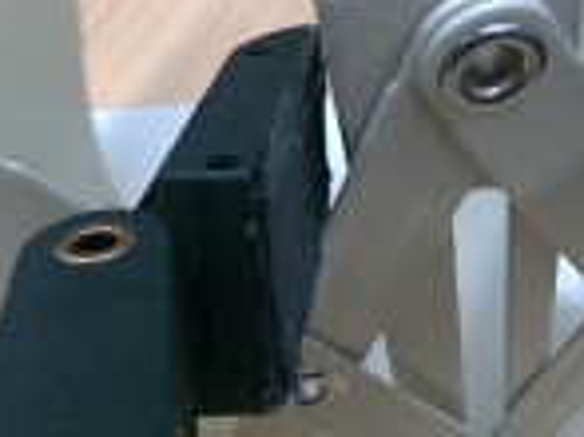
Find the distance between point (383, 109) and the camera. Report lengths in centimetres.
Approx. 9.4 centimetres.
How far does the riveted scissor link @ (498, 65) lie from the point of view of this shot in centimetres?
Approx. 8.8 centimetres.
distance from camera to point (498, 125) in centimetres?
Approx. 9.3 centimetres.
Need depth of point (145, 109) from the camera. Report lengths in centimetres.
Approx. 29.2 centimetres.
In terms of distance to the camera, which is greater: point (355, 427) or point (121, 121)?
Point (121, 121).
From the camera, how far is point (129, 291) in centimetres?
Approx. 7.1 centimetres.
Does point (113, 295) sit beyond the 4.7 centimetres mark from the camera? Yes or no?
Yes.
